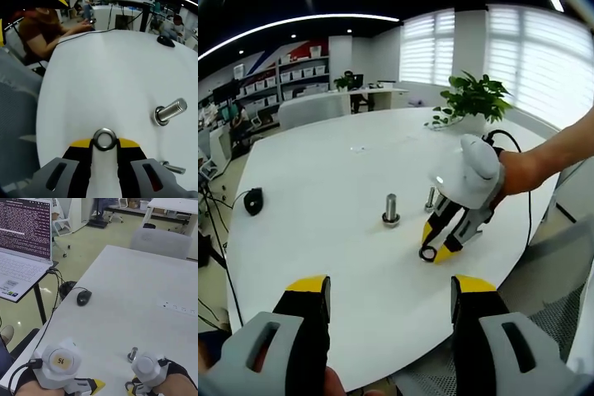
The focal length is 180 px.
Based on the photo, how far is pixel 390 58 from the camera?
3.86 meters

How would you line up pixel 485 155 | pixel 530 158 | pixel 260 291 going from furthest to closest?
pixel 260 291
pixel 530 158
pixel 485 155

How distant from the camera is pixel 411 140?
711mm

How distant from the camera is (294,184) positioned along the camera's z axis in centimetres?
44.4

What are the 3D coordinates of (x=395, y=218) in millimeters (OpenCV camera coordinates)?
(-1, 40, 346)

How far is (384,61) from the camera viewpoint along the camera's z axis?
4073 millimetres

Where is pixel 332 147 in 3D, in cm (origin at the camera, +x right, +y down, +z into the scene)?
(-25.4, -20.6, 64.7)

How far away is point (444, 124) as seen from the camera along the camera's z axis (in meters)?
0.92

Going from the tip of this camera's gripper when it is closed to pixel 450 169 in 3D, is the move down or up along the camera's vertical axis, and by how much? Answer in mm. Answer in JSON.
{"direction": "up", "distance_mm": 92}

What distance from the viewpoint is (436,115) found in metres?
0.86

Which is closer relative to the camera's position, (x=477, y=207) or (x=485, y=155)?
(x=485, y=155)

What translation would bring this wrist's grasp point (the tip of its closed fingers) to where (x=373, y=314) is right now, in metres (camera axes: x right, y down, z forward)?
(-0.028, 0.108, 0.097)

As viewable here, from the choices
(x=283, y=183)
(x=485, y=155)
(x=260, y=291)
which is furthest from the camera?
(x=283, y=183)

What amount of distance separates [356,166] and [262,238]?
34.4 centimetres

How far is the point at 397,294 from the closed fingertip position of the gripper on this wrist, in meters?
0.15

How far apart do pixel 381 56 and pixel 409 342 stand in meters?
6.00

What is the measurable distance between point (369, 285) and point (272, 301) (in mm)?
174

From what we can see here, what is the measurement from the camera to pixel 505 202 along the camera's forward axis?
16.77 inches

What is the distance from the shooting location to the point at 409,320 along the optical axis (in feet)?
0.68

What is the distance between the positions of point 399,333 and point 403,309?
0.128 ft

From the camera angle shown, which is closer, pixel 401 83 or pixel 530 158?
pixel 530 158

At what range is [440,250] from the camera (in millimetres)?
263

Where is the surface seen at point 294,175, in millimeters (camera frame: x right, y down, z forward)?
(-323, -74, 484)

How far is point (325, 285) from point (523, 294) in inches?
14.52

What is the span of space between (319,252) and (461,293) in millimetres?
274

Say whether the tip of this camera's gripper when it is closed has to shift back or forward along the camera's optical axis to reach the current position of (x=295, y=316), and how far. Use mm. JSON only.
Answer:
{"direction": "back", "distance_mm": 60}

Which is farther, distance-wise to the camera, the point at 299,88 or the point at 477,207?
the point at 299,88
